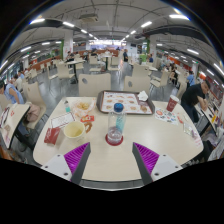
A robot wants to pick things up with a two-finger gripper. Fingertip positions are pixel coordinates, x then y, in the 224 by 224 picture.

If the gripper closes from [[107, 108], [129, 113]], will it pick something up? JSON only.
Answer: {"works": true}

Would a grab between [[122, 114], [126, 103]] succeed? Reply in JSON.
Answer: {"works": false, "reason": "slips"}

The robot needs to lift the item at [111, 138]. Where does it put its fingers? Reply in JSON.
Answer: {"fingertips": [[107, 110], [128, 115]]}

